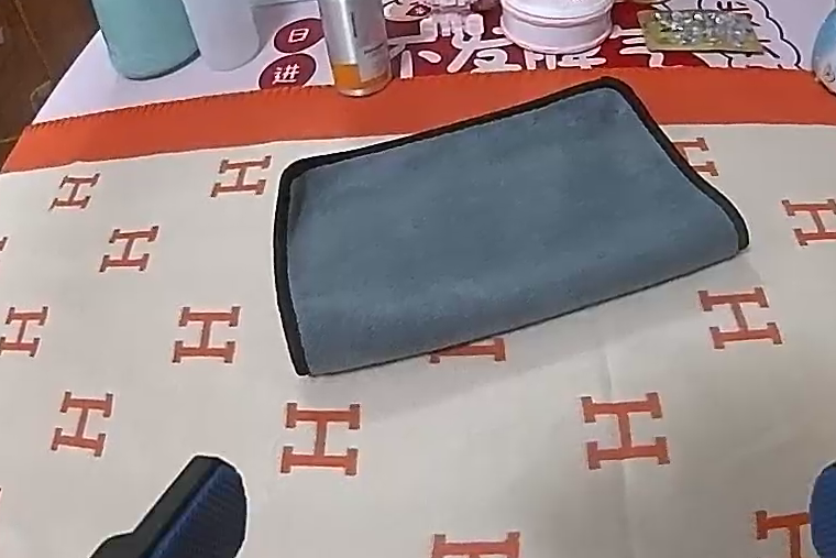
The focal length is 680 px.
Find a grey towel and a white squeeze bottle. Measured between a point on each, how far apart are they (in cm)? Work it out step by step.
Grey towel: pixel (492, 215), depth ~ 46.2 cm
White squeeze bottle: pixel (215, 10), depth ~ 55.9 cm
Gap across the image ~ 33.9 cm
Depth gap = 55.9 - 46.2 = 9.7 cm
Distance = sqrt(gap across the image**2 + depth gap**2) = sqrt(33.9**2 + 9.7**2) = 35.3 cm
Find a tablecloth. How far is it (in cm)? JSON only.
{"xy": [525, 440], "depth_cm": 37.3}
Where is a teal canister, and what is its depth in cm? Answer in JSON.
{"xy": [140, 6], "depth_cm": 54.5}
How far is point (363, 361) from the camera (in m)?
0.39
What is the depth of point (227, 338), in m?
0.42
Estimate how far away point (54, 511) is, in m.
0.34
